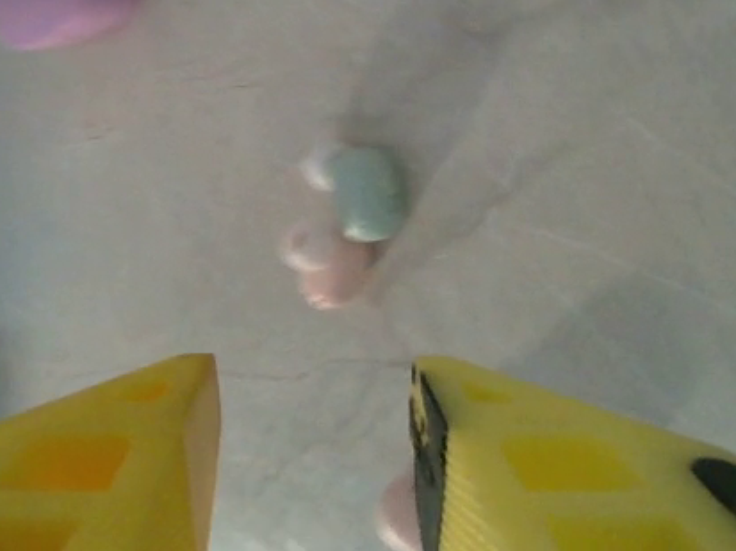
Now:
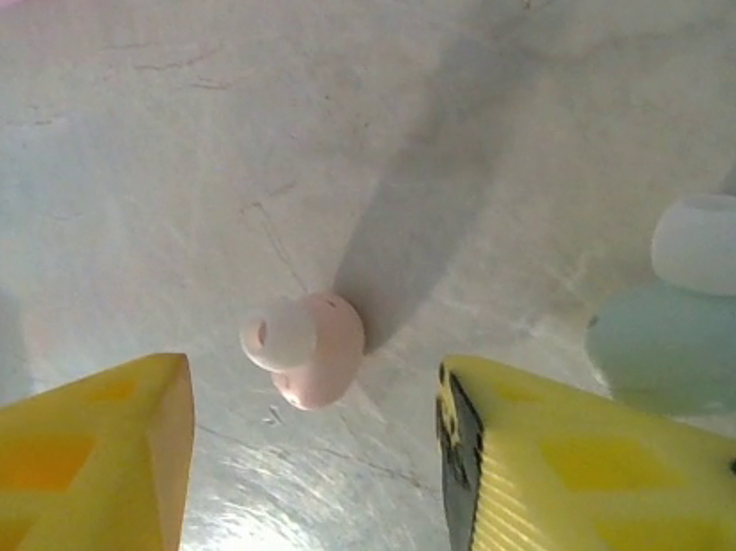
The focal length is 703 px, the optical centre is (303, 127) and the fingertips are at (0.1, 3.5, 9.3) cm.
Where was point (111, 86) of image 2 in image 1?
[162, 97]
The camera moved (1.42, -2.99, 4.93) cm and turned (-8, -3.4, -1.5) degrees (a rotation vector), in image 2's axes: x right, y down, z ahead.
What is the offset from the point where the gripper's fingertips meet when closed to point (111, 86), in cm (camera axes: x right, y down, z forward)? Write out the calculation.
Match in image 1: (162, 97)
Lens distortion: small
With the camera's turn undone = (162, 97) rotated by (8, 3.4, 1.5) degrees = (205, -5)
Parallax in x = 205 - 111 = 94 px
Pixels from centre = 205 - 303 = -98 px
Depth = (focal length * move right - pixels from centre * move ahead) / parallax = (703 * 1.42 - (-98) * 4.93) / 94 = (998.26 - (-483.14)) / 94 = 1481.4 / 94 = 15.8 cm
Right of the camera = (x - centre x) * depth / focal length = (111 - 303) * 15.8 / 703 = -4.3 cm
Down from the camera = (y - centre y) * depth / focal length = (86 - 127) * 15.8 / 703 = -0.9 cm
Offset = (right, down, depth) - fingertips = (-4.3, -0.9, 15.8) - (0.1, 3.5, 9.3) = (-4.4, -4.4, 6.5) cm
Between the fingers? no
